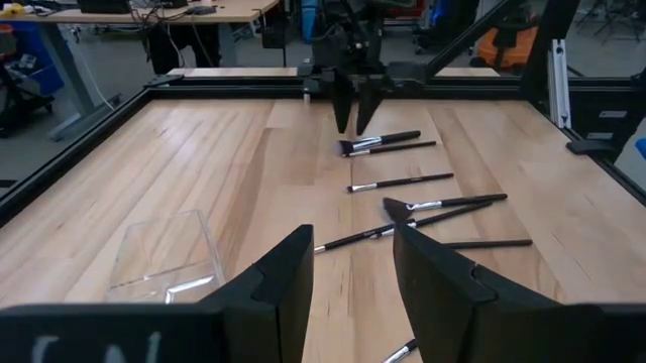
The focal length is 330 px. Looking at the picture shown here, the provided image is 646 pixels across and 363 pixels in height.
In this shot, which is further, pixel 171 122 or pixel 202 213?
pixel 171 122

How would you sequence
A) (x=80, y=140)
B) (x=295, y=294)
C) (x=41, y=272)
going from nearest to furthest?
(x=295, y=294), (x=41, y=272), (x=80, y=140)

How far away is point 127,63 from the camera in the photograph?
132.65 inches

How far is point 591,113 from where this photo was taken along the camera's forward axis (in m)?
0.60

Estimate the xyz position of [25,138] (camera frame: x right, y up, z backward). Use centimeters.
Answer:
(-213.9, 32.9, -230.6)

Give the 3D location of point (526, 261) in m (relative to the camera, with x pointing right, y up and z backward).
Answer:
(0.193, -0.074, -0.311)

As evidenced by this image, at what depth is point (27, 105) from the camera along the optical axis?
2478mm

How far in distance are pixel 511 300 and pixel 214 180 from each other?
16.06 inches

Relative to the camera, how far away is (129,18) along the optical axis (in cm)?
171.6

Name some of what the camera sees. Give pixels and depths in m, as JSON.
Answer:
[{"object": "cup", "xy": [167, 257], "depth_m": 0.323}]

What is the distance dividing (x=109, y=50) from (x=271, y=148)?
170.60 inches

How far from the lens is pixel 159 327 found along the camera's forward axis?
1.36 inches

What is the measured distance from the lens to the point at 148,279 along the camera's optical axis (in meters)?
0.30

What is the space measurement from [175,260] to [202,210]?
2.95 inches

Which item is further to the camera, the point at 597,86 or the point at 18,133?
the point at 18,133

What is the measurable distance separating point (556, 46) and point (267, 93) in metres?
0.50

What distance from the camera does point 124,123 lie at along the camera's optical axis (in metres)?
0.56

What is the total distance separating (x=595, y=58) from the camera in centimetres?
292.9
